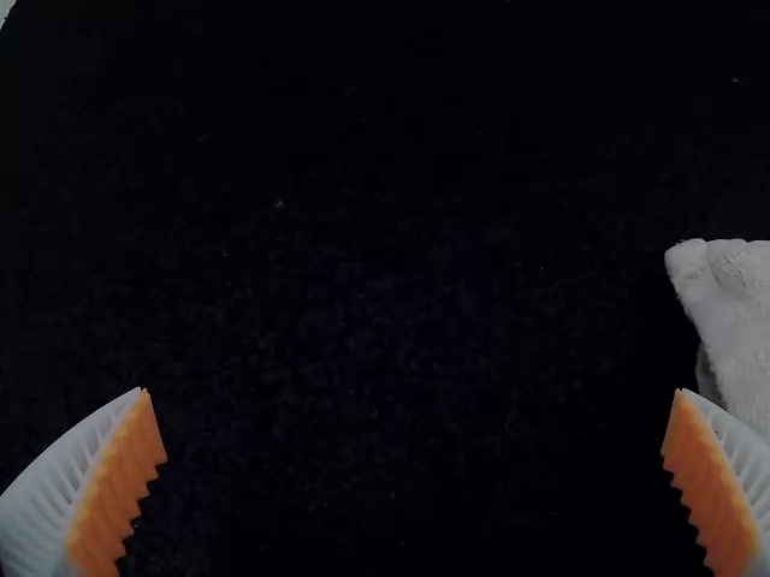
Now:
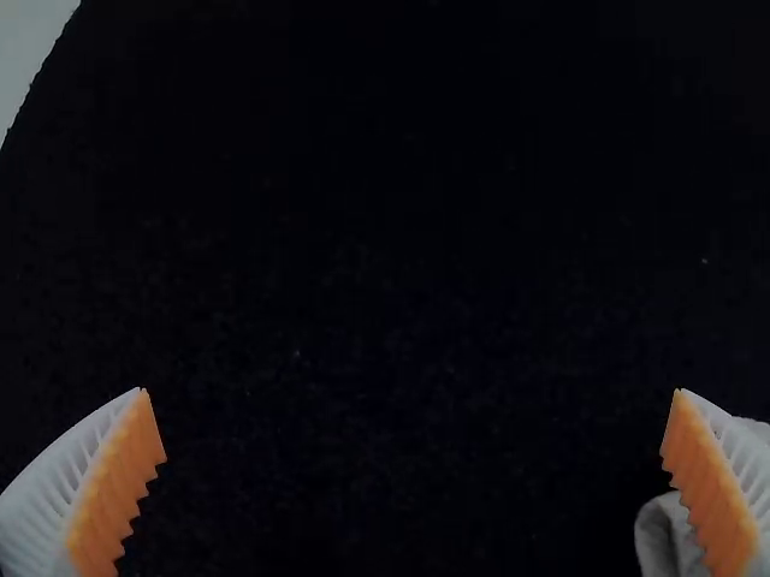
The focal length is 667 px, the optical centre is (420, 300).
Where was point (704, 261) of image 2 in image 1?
[733, 80]
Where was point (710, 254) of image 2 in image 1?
[738, 74]
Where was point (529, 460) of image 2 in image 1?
[562, 296]
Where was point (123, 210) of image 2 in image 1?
[91, 101]
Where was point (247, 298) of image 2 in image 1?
[221, 156]
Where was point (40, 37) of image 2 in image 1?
out of view
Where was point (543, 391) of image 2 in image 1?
[569, 216]
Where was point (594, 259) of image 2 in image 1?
[611, 78]
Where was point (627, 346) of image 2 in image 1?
[661, 165]
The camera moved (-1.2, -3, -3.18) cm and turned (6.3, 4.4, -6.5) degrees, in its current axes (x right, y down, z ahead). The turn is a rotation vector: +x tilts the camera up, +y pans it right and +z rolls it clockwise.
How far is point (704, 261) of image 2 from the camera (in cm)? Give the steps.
Match in image 1: (733, 80)
Lens distortion: too large to triangulate
Estimated depth ≈ 26.3 cm
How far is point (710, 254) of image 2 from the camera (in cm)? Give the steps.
Match in image 1: (738, 74)
Lens distortion: too large to triangulate
Estimated depth ≈ 26.7 cm
